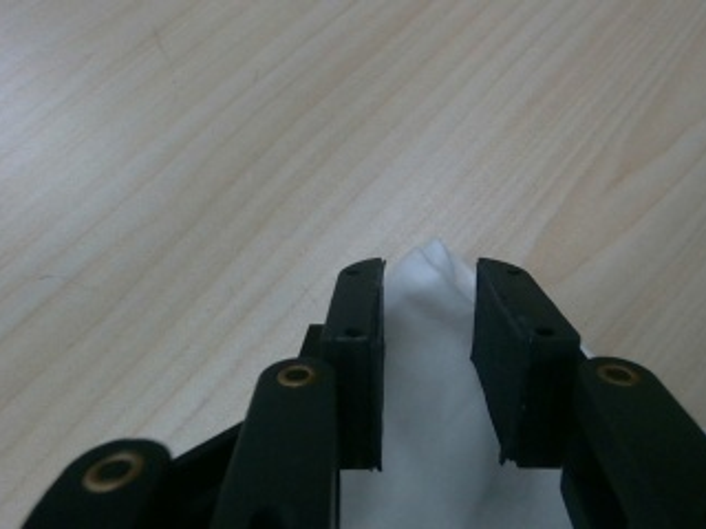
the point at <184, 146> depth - 16.8 cm
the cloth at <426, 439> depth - 11.0 cm
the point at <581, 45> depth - 16.7 cm
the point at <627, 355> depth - 12.9 cm
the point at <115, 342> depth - 14.6 cm
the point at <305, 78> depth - 17.3 cm
